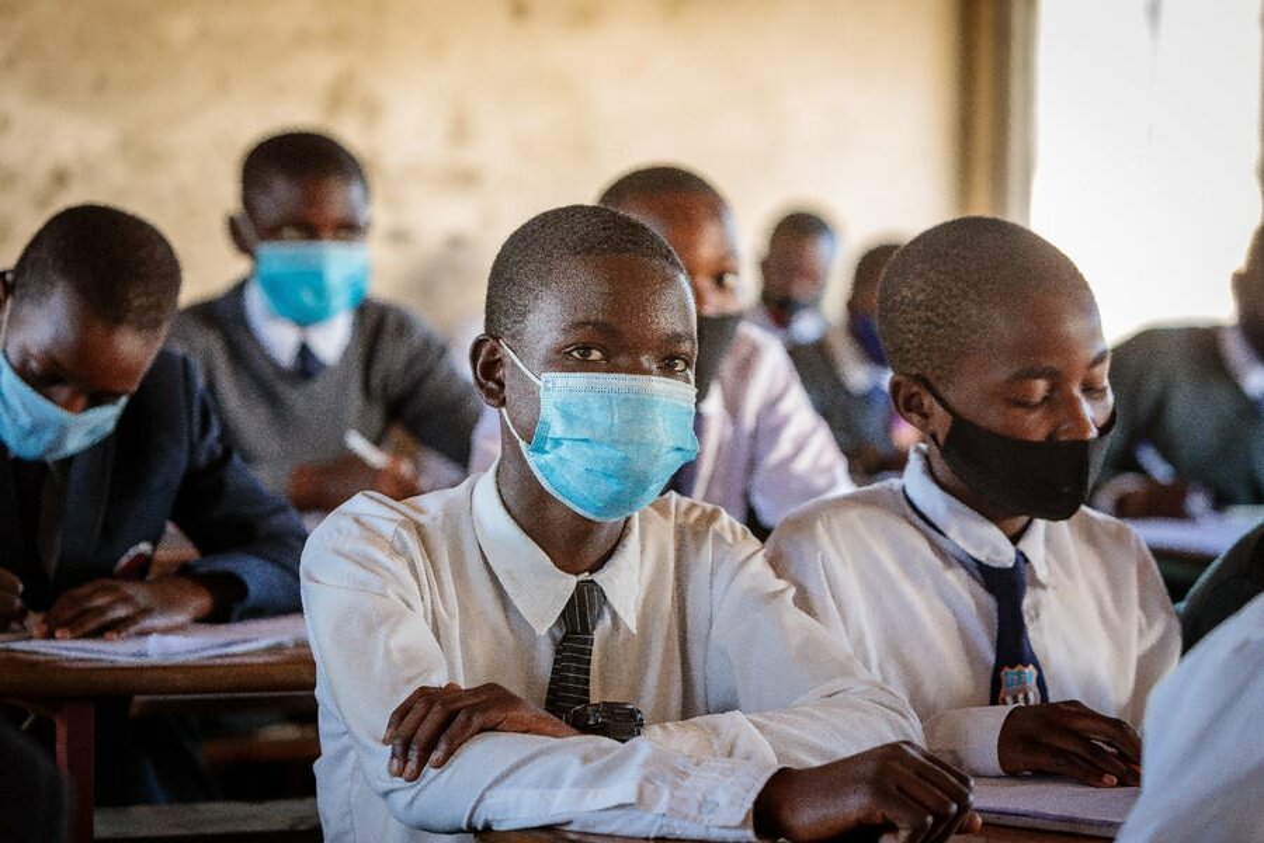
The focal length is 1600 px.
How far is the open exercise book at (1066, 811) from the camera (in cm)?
167.5
